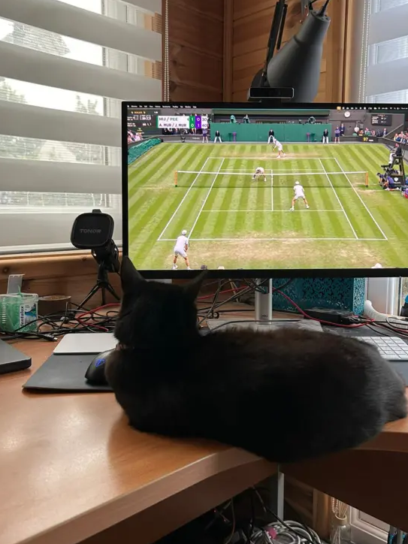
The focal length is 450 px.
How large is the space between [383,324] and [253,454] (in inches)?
28.4

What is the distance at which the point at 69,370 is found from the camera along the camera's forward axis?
32.8 inches

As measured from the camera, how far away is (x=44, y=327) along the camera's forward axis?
3.92ft

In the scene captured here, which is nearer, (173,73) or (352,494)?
(352,494)

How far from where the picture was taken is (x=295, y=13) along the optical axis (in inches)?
67.2

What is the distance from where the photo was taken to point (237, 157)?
1.09 m

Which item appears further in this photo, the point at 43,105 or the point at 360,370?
the point at 43,105

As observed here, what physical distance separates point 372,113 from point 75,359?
89 centimetres

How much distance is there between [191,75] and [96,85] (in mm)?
498

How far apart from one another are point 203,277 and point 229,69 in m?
1.57

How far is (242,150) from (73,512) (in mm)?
872

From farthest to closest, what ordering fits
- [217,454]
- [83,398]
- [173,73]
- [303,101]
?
[173,73] > [303,101] > [83,398] > [217,454]

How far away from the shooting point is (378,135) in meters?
1.09

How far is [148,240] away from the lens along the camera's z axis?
3.49ft

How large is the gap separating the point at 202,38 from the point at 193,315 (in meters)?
1.60

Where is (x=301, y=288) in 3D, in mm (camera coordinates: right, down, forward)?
(303, 50, 1394)

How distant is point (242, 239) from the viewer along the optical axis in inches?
41.9

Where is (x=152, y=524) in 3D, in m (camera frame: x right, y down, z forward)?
(-0.12, 0.59, 1.06)

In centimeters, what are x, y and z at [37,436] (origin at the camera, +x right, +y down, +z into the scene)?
(-21, 21, 58)

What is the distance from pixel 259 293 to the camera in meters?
1.15

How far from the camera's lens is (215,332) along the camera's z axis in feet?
2.18

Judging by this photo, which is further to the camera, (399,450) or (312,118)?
(312,118)

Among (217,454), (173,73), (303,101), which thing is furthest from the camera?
(173,73)
